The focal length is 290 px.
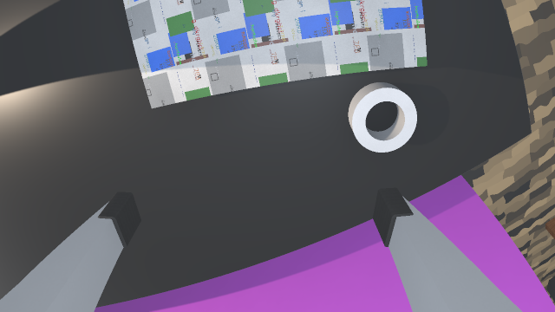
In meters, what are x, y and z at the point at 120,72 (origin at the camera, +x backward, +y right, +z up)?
(-0.222, -0.140, 0.074)

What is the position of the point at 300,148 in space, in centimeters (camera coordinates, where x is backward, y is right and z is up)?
(-24.4, 2.0, 0.6)

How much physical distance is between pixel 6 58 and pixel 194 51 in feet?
0.869

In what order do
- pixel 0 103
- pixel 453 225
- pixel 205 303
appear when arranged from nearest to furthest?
pixel 0 103
pixel 453 225
pixel 205 303

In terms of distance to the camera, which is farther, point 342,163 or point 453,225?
point 453,225

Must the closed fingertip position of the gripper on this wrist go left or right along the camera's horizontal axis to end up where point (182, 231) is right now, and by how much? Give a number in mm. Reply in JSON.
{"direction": "left", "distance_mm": 96}

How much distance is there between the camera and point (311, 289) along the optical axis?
1.919 feet

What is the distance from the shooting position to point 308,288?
0.595 metres

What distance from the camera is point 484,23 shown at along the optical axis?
0.179 meters

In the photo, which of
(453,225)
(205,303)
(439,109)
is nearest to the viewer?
(439,109)

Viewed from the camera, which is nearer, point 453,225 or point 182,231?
point 182,231

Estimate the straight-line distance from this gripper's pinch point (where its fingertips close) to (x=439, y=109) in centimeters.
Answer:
19.4

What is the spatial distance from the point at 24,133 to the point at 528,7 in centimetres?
144.5

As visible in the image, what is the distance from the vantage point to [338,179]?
255 millimetres

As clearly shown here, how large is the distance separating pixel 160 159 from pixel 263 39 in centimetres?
15.2

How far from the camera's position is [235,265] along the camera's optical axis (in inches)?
12.48

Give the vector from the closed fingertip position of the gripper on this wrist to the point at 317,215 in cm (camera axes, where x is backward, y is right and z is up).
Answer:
(-16.8, 4.9, -3.8)

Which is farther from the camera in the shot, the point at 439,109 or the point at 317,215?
the point at 317,215

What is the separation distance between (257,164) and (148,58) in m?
0.128

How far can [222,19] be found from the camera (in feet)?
0.576

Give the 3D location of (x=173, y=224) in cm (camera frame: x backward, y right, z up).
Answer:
(-29.6, -11.5, -7.6)

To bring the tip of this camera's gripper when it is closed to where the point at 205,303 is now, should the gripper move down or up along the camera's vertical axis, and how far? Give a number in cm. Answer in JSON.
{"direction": "down", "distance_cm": 40.0}

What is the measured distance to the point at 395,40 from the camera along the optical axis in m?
0.173

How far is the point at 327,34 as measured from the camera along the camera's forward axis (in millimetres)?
176

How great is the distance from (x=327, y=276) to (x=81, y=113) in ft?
1.842

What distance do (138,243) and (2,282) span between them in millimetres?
696

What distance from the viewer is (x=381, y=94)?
7.80 inches
